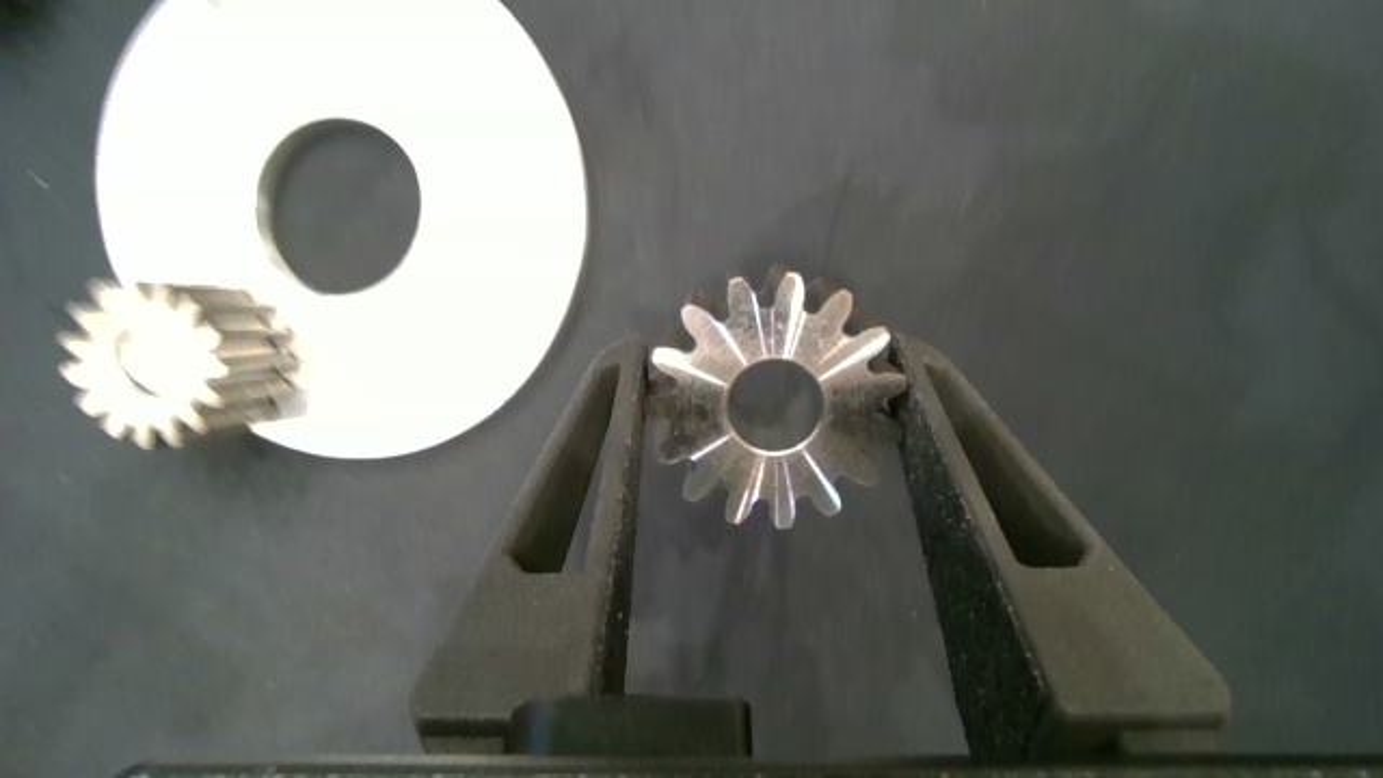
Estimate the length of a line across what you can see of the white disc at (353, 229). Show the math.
Real size: about 13.5 cm
Edge pixels: (104, 229), (584, 229)
Size in the image = 584 - 104 = 480 px
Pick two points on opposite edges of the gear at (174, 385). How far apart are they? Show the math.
Real size: about 3.8 cm
Edge pixels: (171, 443), (180, 288)
Size in the image = sqrt((180 - 171)^2 + (443 - 288)^2) = 155 px
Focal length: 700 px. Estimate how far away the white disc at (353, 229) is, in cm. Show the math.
Distance from the camera = focal length * real size / size in the image = 700 * 13.5 / 480 = 19.7 cm
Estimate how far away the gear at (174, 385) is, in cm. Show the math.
Distance from the camera = focal length * real size / size in the image = 700 * 3.8 / 155 = 17.2 cm
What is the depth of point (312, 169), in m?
0.195
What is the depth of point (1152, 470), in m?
0.186
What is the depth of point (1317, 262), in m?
0.177
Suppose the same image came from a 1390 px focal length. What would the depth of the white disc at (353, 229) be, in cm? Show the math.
Distance from the camera = focal length * real size / size in the image = 1390 * 13.5 / 480 = 39.1 cm
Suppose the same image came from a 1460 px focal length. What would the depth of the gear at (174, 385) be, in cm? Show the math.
Distance from the camera = focal length * real size / size in the image = 1460 * 3.8 / 155 = 35.8 cm
